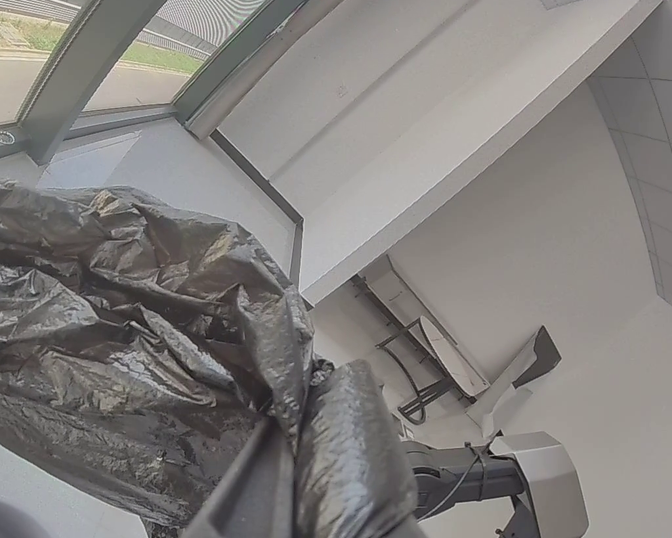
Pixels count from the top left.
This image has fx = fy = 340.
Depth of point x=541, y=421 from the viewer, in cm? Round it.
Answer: Around 366 cm.
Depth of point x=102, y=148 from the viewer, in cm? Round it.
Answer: Around 124 cm.
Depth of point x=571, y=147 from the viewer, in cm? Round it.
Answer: Around 264 cm.
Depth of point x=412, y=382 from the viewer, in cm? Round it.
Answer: Around 281 cm.
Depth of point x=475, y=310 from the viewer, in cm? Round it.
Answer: Around 332 cm.
